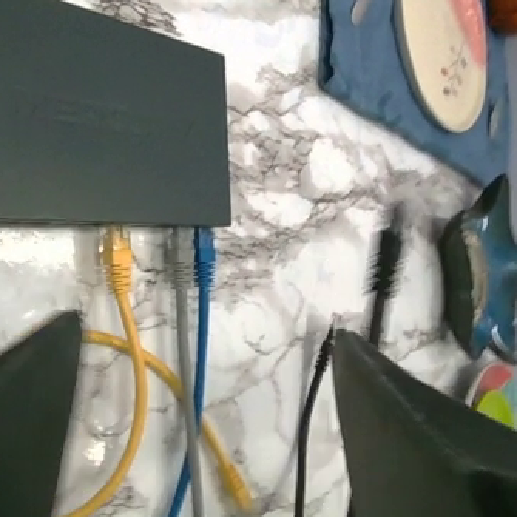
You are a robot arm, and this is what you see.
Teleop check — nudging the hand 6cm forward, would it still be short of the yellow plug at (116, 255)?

yes

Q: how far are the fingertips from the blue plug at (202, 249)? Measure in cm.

about 19.5cm

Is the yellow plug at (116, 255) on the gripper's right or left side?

left

